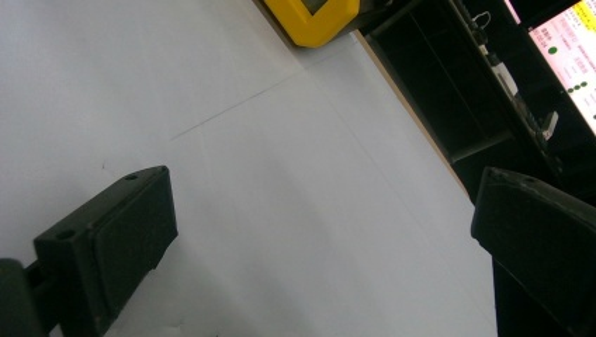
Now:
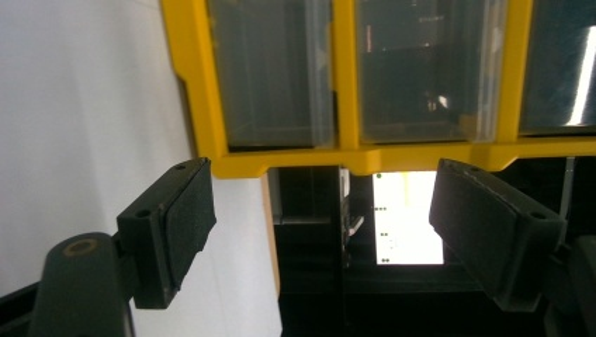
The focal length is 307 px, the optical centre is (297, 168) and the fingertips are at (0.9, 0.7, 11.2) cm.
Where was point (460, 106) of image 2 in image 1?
out of view
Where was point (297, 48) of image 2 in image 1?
out of view
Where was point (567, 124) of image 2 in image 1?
out of view
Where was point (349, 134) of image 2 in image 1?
out of view
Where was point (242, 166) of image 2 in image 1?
[330, 14]
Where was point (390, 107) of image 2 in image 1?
out of view
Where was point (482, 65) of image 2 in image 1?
out of view
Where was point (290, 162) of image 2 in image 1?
out of view
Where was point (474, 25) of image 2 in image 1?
out of view
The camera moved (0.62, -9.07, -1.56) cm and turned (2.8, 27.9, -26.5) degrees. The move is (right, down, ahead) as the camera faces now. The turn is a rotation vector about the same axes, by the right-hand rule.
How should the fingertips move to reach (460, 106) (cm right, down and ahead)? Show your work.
In image 1: out of view, so can't triangulate
Estimated depth: about 18.8 cm
Right of the camera: about 10.1 cm
Down from the camera: about -3.9 cm
From the fingertips = (right, down, depth) - fingertips = (10.1, -3.9, 18.8) - (0.9, 0.7, 11.2) = (9.2, -4.6, 7.6) cm
Would closing now pinch that exact spot? no
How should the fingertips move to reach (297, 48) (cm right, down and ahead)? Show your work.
In image 1: out of view, so can't triangulate
Estimated depth: about 19.8 cm
Right of the camera = (x - centre x) * depth / focal length = (297 - 297) * 19.8 / 307 = 0.0 cm
Down from the camera = (y - centre y) * depth / focal length = (48 - 168) * 19.8 / 307 = -7.7 cm
From the fingertips = (right, down, depth) - fingertips = (0.0, -7.7, 19.8) - (0.9, 0.7, 11.2) = (-0.9, -8.4, 8.6) cm
Would closing now pinch that exact spot? no
